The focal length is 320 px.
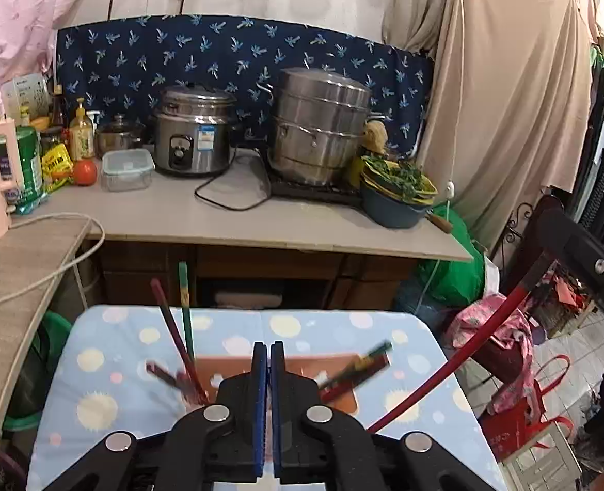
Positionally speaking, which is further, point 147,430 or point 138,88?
point 138,88

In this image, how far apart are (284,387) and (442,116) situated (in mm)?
1266

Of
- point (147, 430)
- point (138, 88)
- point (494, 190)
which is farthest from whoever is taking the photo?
point (494, 190)

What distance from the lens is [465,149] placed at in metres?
1.163

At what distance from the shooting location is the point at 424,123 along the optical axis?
113.9 centimetres

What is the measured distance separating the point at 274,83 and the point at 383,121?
1.430 ft

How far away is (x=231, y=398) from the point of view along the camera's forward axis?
3.36 inches

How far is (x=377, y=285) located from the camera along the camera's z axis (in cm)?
104.6

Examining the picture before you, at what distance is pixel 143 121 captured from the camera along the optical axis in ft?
3.384

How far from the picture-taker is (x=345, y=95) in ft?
2.538

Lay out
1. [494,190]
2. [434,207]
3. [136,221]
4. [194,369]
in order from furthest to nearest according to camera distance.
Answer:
[494,190]
[434,207]
[136,221]
[194,369]

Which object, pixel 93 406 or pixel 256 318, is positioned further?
pixel 256 318

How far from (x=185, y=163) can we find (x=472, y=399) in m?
1.693

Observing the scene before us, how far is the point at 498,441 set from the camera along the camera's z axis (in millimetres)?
1020

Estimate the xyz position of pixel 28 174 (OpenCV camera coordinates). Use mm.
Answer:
(-655, -191, 543)

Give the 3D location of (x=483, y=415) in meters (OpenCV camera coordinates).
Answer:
(0.847, 0.735, 1.109)

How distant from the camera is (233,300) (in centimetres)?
120.3

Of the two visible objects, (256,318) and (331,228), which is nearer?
(256,318)

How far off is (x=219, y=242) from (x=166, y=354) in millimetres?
298

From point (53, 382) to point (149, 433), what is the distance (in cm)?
17.8

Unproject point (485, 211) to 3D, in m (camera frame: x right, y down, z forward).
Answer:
(0.883, -0.172, 1.336)

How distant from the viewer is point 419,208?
86.7 cm

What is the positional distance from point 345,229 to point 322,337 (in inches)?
14.55
